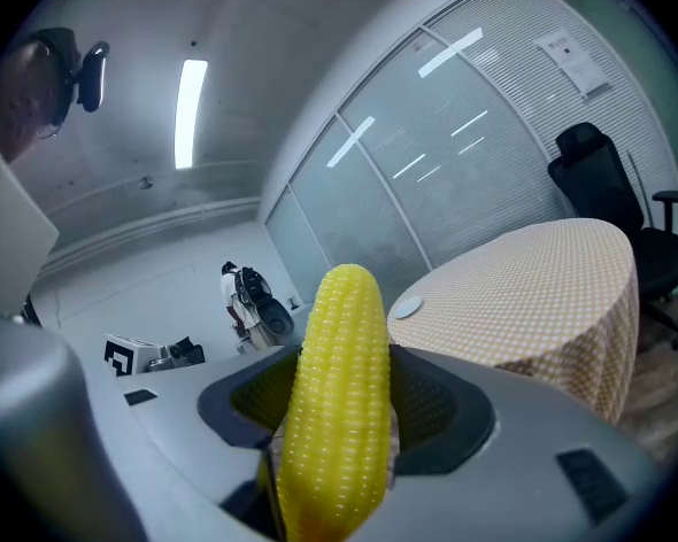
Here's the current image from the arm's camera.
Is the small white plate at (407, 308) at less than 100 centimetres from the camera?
Yep.
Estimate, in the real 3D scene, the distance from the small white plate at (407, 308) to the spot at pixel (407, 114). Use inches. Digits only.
52.8
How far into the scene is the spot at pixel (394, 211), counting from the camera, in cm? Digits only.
134.0
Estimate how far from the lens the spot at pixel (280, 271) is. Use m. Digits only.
2.876
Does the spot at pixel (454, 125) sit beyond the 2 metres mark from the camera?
Nope.
